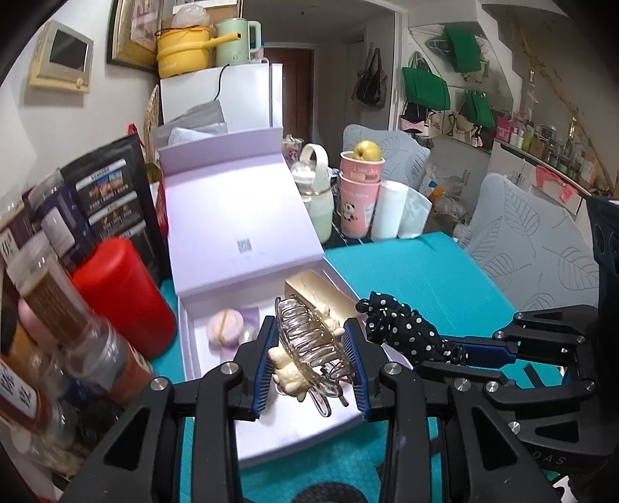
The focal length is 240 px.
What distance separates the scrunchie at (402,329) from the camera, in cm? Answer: 11.9
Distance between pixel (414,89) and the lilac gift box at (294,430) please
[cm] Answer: 200.4
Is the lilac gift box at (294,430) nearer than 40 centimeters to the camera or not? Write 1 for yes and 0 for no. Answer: 1
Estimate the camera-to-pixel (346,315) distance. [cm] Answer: 26.3
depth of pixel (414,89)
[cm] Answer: 130.1
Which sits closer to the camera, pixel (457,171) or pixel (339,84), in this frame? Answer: pixel (457,171)
